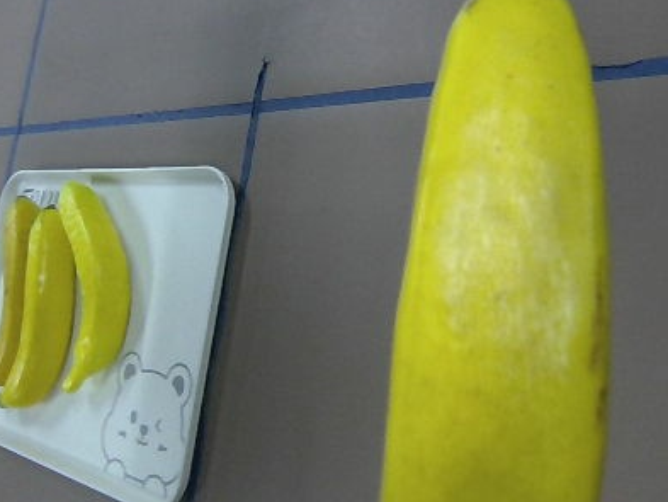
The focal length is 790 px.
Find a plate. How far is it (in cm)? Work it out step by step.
Location: (119, 436)
Edges: (66, 475), (119, 169)
Span in pixels = sqrt((119 - 66)^2 + (475 - 169)^2) = 311 px
Actual span ≈ 27.0 cm
Distance = focal length * actual span / span in pixels = 790 * 27.0 / 311 = 68.6 cm
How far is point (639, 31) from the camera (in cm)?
43.1
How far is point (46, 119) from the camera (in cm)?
84.3
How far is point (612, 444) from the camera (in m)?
0.394
